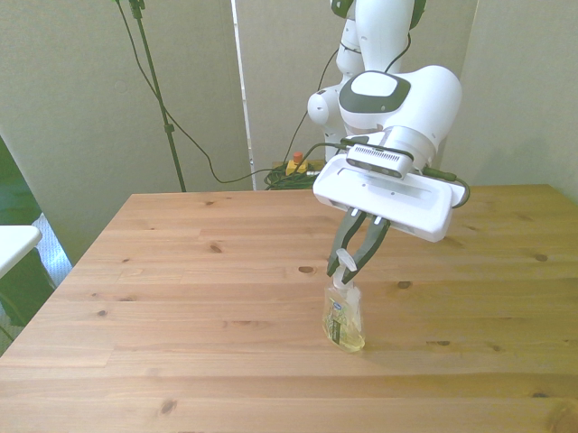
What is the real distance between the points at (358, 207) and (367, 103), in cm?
15.4
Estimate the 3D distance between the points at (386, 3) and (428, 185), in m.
0.369
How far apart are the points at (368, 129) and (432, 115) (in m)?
0.097
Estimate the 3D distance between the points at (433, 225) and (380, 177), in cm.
10.6
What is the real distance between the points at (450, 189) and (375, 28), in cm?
36.0
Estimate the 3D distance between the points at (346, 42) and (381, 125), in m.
0.236
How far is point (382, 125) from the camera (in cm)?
52.9
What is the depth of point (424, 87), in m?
0.507
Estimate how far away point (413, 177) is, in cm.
47.9
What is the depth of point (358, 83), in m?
0.530
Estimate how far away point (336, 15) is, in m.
0.649
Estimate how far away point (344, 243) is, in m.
0.486
